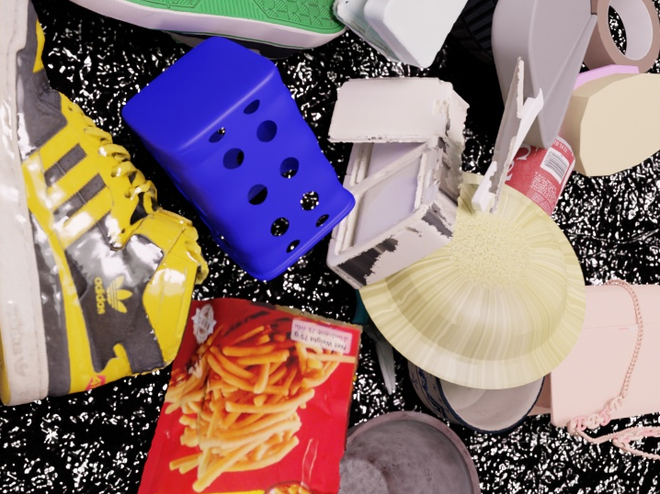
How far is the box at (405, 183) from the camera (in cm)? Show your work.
Edges: (361, 79), (360, 288)
Real span ≈ 13.8 cm
Span in the image = √((361 − 360)² + (288 − 79)²) = 209 px
Focal length ≈ 840 px
Depth = focal length × real span ÷ span in the image = 840 × 13.8 ÷ 209 = 55.5 cm
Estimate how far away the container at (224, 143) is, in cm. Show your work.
Edges: (175, 63), (314, 246)
Real span ≈ 14.2 cm
Span in the image = √((314 − 175)² + (246 − 63)²) = 230 px
Depth = focal length × real span ÷ span in the image = 840 × 14.2 ÷ 230 = 51.9 cm
